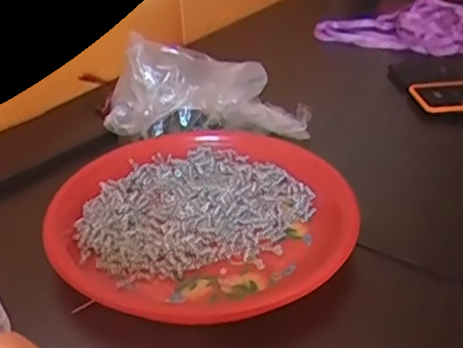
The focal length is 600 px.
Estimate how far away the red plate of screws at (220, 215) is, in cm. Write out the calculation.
Edges: (42, 226), (359, 226)
True size ≈ 26.0 cm
Size in the image = 359 - 42 = 317 px
Depth = focal length * true size / size in the image = 600 * 26.0 / 317 = 49.2 cm
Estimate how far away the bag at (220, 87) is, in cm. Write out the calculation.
Edges: (114, 88), (309, 134)
True size ≈ 19.9 cm
Size in the image = sqrt((309 - 114)^2 + (134 - 88)^2) = 200 px
Depth = focal length * true size / size in the image = 600 * 19.9 / 200 = 59.7 cm
